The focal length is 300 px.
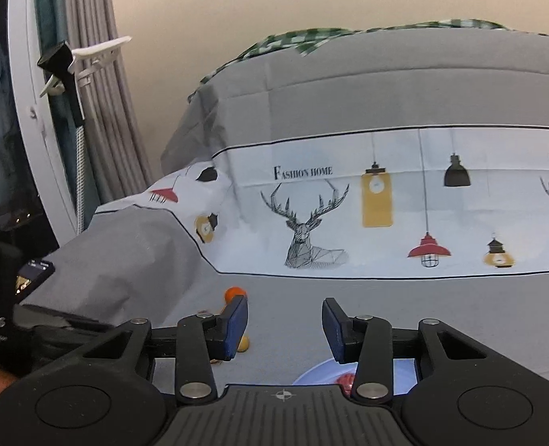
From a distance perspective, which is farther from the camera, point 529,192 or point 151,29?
point 151,29

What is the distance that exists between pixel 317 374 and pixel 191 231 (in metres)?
0.364

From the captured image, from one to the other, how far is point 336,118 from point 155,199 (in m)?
0.407

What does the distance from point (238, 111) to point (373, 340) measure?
65.7 cm

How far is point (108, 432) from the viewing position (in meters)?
0.039

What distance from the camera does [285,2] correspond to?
2.268ft

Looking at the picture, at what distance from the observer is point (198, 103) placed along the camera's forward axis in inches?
29.56

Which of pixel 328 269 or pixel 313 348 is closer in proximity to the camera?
pixel 313 348

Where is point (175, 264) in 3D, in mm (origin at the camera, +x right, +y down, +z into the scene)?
(-180, 74, 522)

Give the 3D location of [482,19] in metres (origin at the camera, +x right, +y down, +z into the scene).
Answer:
(0.538, -0.546, 0.506)

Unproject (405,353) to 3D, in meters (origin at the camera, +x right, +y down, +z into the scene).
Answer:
(0.043, 0.043, 0.086)

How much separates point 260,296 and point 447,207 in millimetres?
388

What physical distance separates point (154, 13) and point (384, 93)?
2.838 ft

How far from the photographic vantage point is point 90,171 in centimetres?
83.2

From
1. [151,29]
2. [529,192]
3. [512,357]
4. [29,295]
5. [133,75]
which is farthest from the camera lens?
[133,75]

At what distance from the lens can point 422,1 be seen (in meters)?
0.560

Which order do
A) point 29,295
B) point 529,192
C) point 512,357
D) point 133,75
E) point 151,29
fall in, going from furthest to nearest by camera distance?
point 133,75
point 151,29
point 529,192
point 29,295
point 512,357

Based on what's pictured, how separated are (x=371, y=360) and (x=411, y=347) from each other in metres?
0.026

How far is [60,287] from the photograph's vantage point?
0.340 metres

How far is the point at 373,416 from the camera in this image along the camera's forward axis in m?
0.047

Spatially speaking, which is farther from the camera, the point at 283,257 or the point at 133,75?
the point at 133,75

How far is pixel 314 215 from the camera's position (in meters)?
0.618

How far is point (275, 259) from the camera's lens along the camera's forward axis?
595 mm
